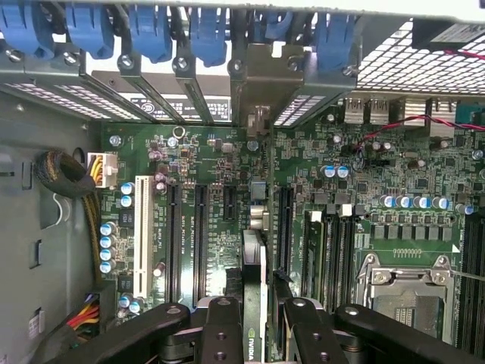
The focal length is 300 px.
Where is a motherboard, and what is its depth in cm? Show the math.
Pixel: (358, 206)
Edges: (101, 246), (467, 219)
Size in pixels = √((467 - 101)² + (246 - 219)²) = 367 px
True size ≈ 27.3 cm
Distance from the camera = focal length × true size / size in pixels = 300 × 27.3 / 367 = 22.3 cm
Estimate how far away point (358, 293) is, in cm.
22.3
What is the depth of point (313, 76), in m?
0.110
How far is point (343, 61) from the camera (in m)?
0.102
